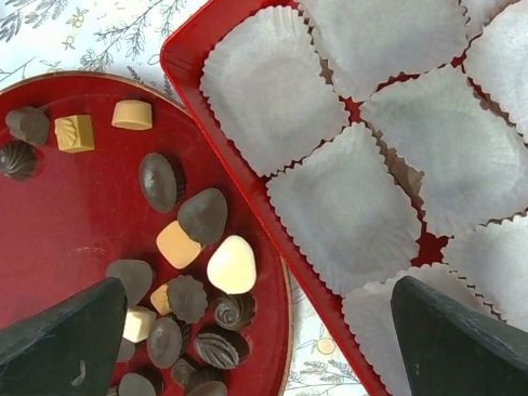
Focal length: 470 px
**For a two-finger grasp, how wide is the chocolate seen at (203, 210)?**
31 mm.

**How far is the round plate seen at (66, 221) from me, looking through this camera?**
336 mm.

